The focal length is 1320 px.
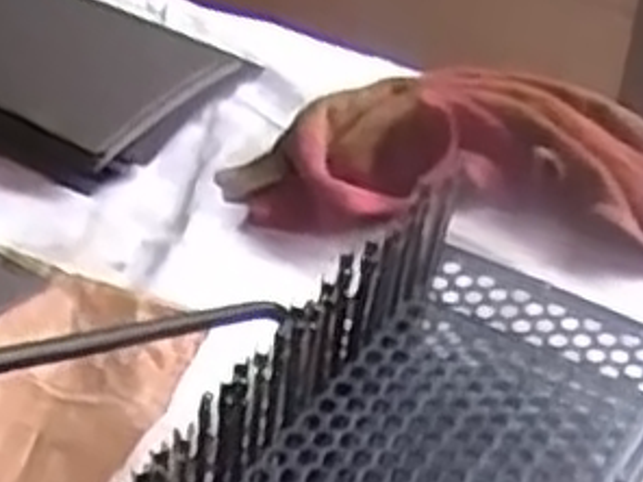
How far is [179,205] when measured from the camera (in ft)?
2.58

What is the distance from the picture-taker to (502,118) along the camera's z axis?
80.6 centimetres

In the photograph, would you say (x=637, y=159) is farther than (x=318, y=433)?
Yes

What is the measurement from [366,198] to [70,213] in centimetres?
17.7

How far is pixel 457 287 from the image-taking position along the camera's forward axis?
0.60 meters

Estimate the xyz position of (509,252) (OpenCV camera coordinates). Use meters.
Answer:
(0.112, 0.007, 0.778)

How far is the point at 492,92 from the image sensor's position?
829 millimetres

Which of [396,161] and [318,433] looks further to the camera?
[396,161]

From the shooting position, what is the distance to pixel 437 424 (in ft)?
1.70

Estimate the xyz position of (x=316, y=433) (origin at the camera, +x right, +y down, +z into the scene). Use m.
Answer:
(-0.002, 0.077, 0.527)

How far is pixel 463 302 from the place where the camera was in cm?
60.2

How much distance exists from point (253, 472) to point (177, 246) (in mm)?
264

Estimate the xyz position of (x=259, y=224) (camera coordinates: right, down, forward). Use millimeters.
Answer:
(-36, -10, 776)

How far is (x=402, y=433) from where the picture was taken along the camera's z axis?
521 millimetres

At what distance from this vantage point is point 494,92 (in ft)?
2.72

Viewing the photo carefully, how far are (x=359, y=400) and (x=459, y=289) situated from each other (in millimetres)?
89

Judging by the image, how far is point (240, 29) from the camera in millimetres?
1019

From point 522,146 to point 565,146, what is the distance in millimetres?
26

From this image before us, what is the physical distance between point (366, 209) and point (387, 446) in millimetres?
263

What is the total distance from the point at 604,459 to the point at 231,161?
0.38m
